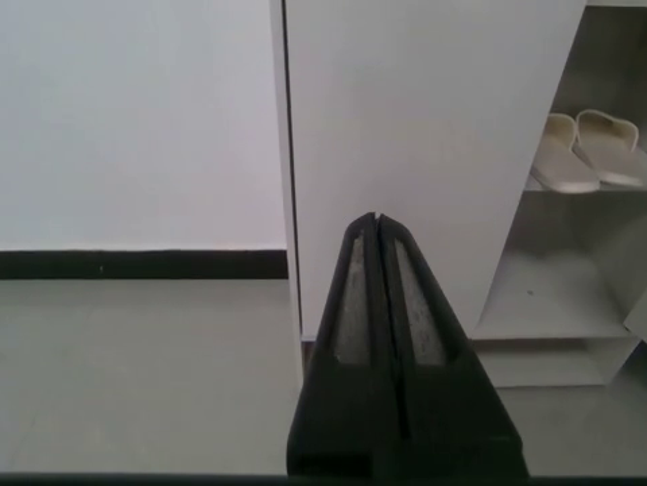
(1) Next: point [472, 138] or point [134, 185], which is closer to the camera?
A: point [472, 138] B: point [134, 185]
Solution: A
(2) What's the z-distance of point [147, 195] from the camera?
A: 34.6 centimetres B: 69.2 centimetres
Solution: B
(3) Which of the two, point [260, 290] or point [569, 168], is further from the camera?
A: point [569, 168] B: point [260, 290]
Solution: B
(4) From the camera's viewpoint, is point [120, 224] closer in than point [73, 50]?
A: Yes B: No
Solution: B
